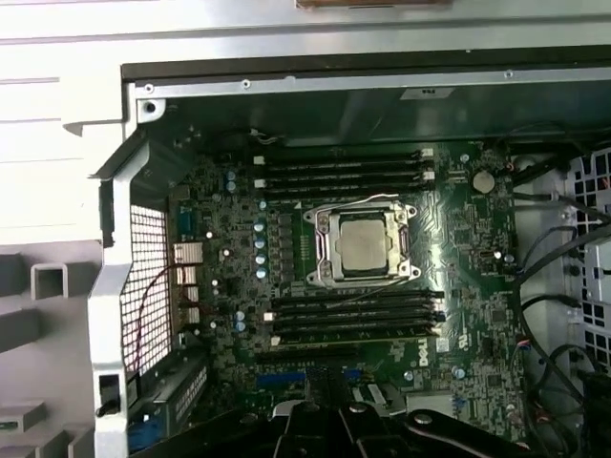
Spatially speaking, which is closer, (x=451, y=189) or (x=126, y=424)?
(x=126, y=424)

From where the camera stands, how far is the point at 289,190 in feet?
1.117

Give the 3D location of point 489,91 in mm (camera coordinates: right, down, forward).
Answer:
(104, -80, 211)

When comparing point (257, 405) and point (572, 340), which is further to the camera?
point (572, 340)

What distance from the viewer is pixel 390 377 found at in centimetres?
33.9

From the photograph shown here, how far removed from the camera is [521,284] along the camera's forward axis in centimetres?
35.5

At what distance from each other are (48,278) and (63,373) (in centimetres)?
9.6

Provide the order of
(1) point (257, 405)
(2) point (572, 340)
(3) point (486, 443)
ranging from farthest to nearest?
(2) point (572, 340) → (1) point (257, 405) → (3) point (486, 443)

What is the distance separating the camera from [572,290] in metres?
0.358

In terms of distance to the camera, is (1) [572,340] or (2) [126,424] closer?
(2) [126,424]

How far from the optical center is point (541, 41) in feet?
1.228

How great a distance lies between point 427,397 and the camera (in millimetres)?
332

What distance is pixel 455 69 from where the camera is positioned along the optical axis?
0.196 m

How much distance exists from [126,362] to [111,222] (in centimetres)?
7.5

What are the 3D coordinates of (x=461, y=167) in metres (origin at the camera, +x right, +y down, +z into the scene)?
(0.145, -0.060, 0.346)

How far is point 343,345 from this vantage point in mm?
338

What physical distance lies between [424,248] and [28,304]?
0.370 meters

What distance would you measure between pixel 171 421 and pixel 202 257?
12.6 centimetres

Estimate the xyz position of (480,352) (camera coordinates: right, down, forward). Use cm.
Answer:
(16.1, 10.9, 34.2)

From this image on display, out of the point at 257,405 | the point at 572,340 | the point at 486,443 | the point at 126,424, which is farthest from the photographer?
the point at 572,340

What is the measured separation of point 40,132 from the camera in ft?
1.184

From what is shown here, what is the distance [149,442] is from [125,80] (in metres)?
0.200

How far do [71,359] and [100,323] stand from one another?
21.1 centimetres
